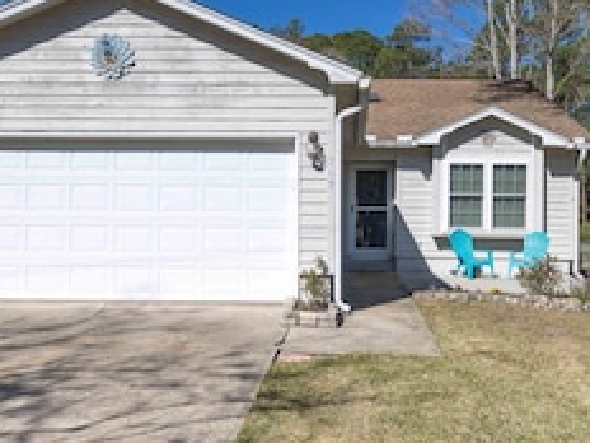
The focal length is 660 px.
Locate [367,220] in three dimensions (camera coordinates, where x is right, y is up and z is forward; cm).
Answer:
(146, -3, 1318)

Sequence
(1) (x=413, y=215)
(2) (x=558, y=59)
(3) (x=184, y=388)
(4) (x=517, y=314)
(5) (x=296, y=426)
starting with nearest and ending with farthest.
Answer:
(5) (x=296, y=426) → (3) (x=184, y=388) → (4) (x=517, y=314) → (1) (x=413, y=215) → (2) (x=558, y=59)

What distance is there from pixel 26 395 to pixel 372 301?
5.80 meters

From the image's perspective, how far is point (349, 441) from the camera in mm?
3992

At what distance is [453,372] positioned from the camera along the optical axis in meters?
5.63

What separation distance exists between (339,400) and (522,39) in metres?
26.9

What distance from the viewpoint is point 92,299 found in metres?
8.96

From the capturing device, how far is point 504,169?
39.9ft

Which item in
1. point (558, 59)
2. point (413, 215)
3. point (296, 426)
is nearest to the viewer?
point (296, 426)

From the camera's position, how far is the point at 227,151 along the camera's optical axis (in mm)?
8954

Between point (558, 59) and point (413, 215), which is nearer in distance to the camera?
point (413, 215)

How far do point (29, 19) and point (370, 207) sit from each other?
690cm

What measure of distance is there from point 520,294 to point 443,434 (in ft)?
23.1

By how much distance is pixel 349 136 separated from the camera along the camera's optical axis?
1221 cm

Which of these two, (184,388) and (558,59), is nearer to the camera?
(184,388)

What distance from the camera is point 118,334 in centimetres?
698

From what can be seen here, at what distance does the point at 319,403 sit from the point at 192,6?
18.9 ft

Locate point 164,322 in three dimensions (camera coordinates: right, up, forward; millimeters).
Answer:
(-1497, -1188, 7647)

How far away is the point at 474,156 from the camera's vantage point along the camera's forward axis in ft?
39.9

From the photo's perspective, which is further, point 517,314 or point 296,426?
point 517,314

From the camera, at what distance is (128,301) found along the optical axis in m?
8.88

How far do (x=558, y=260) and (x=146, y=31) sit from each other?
26.8ft

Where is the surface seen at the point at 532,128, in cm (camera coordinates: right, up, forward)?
(427, 161, 1191)
